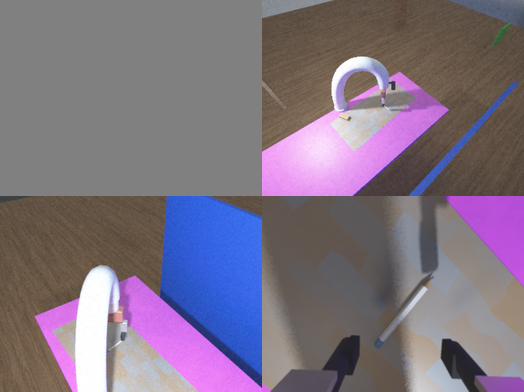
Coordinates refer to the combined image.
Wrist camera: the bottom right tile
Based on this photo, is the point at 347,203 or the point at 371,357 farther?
the point at 371,357

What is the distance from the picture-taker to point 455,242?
0.197 m

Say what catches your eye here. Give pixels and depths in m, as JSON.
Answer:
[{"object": "pencil", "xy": [402, 313], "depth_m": 0.201}]

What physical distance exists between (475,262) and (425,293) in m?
0.059

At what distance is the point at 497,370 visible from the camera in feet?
0.722

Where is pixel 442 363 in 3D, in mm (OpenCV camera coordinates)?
(54, 76, 218)

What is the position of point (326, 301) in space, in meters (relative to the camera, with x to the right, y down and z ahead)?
(-0.069, 0.008, 0.204)

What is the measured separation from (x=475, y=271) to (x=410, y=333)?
9.3cm

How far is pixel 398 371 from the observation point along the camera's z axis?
21.8cm

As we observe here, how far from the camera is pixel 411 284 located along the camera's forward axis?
0.666 feet

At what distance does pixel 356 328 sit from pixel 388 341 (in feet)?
0.121

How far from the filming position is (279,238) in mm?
194

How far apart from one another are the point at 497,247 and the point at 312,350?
220 millimetres

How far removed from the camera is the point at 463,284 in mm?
204

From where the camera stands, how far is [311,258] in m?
0.197

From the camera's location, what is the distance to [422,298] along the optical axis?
20.6 centimetres
